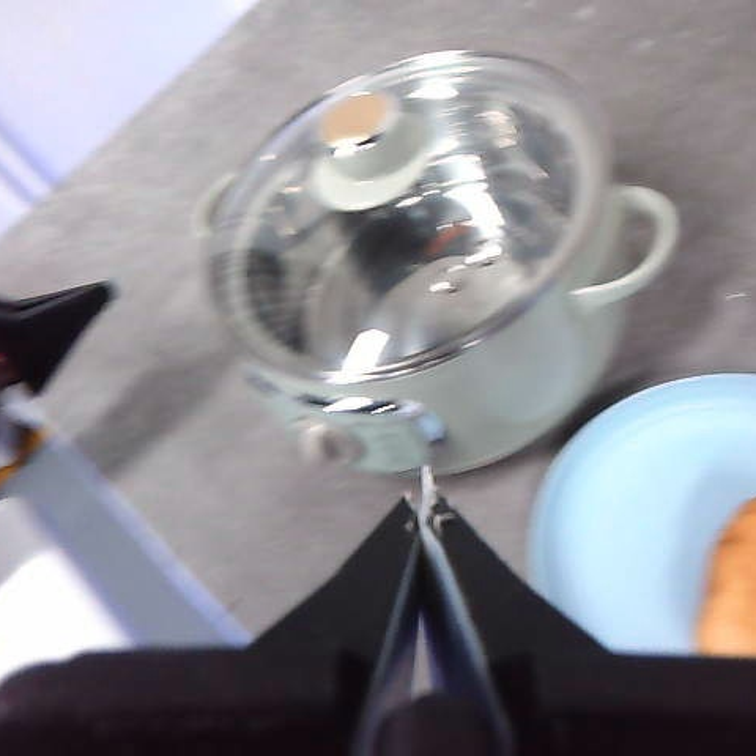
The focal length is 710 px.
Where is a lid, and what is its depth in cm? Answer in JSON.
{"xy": [402, 219], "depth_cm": 49.7}
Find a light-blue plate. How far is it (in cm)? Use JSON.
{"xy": [640, 495], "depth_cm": 40.7}
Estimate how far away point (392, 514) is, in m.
0.12
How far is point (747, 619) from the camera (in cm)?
31.4
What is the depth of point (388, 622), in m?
0.09
